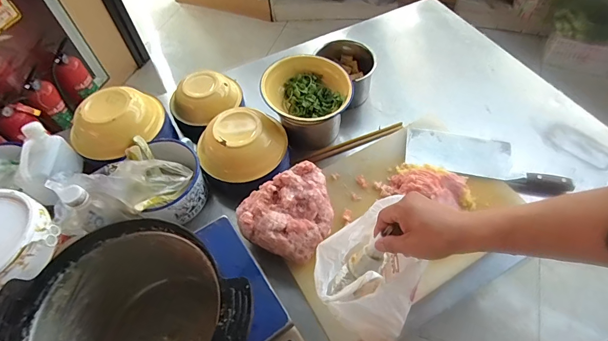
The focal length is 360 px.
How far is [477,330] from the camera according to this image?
134.2cm

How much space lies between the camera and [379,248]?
1.635ft

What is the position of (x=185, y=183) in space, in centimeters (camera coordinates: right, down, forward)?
(-21.1, 2.3, 65.8)

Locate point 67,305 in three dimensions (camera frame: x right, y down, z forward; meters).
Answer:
(-0.292, 0.167, 0.463)

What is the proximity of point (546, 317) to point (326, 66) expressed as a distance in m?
1.216

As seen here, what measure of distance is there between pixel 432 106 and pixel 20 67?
6.028 feet

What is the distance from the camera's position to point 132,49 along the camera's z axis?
7.013ft

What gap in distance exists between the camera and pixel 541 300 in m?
1.288

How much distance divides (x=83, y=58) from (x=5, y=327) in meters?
1.900

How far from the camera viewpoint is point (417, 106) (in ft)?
2.936

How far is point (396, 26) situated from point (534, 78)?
0.412m

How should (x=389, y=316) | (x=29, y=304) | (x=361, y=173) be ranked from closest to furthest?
(x=29, y=304), (x=389, y=316), (x=361, y=173)

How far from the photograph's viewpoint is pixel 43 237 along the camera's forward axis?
1.911 ft

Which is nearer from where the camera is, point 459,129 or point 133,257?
point 133,257

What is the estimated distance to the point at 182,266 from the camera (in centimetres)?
58.6

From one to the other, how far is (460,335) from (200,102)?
1.242 meters

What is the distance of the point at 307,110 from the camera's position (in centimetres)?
79.4

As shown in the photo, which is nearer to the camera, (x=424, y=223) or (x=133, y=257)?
(x=424, y=223)

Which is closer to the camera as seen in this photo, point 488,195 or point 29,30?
point 488,195

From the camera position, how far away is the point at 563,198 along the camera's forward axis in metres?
0.386

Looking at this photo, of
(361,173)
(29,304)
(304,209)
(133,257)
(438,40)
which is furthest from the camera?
(438,40)

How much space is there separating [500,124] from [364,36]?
0.470 m

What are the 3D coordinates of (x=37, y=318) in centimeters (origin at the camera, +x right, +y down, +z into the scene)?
(-30.3, 16.9, 42.7)
